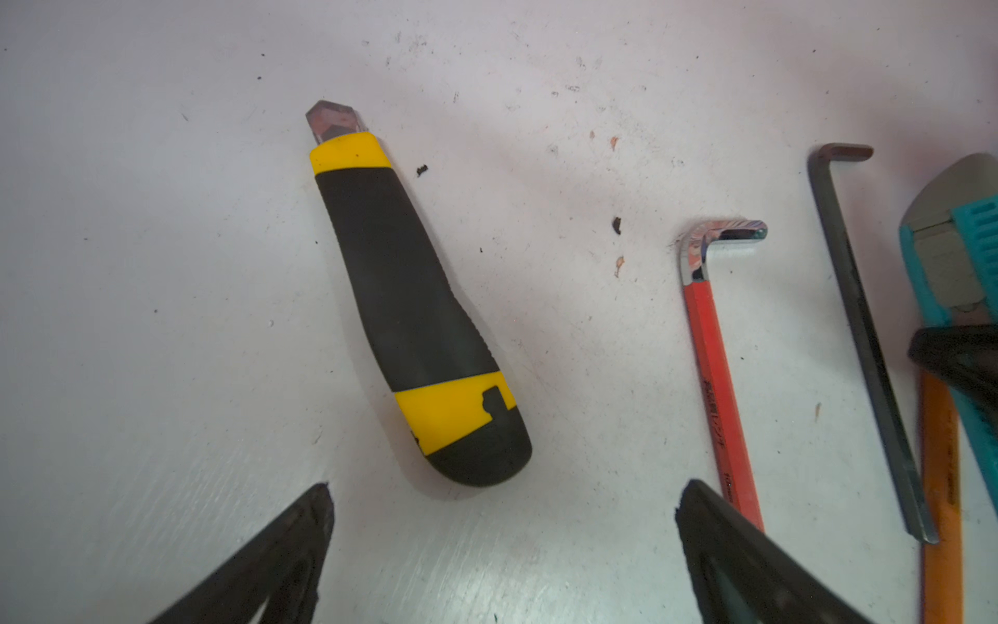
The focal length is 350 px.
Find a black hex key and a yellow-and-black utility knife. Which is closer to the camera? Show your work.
Black hex key: at (864, 334), depth ~ 18.1 cm
Yellow-and-black utility knife: at (416, 302), depth ~ 13.0 cm
Depths: 13.0 < 18.1
Answer: yellow-and-black utility knife
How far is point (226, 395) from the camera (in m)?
0.13
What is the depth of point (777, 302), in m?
0.18
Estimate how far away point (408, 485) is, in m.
0.13
